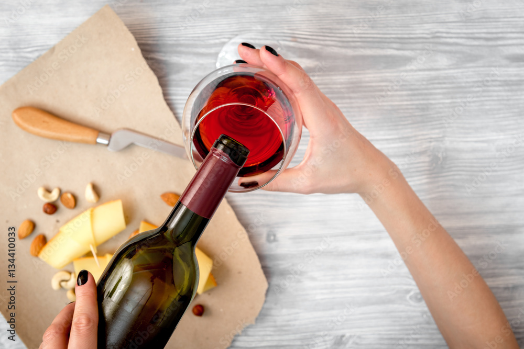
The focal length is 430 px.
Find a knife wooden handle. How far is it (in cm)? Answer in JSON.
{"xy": [53, 125], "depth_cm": 47.1}
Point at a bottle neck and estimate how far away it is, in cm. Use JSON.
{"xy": [202, 198], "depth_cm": 27.1}
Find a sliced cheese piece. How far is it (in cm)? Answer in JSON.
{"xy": [82, 234], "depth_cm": 46.9}
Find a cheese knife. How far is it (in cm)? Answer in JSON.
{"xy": [87, 133], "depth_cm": 47.1}
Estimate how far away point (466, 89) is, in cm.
51.1
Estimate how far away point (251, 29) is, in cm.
49.6
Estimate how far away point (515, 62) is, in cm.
51.6
